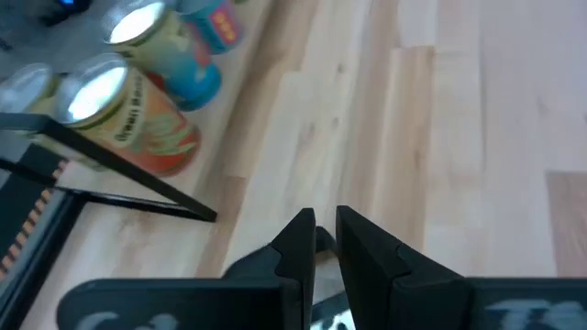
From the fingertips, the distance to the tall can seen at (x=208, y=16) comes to thirty centimetres.
